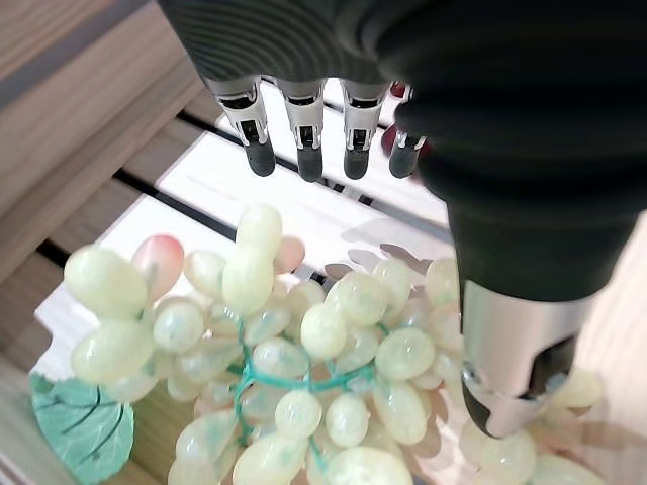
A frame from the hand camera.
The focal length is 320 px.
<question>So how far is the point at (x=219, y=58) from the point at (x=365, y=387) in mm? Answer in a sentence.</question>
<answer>The vector from the point at (x=219, y=58) to the point at (x=365, y=387) has a length of 146 millimetres.</answer>
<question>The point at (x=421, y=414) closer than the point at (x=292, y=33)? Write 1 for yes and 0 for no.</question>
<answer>0</answer>
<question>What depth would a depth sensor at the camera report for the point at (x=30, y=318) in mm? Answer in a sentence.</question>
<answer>In this image, the depth of the point at (x=30, y=318) is roughly 218 millimetres.</answer>
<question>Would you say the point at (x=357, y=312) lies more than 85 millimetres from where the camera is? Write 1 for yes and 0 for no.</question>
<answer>1</answer>
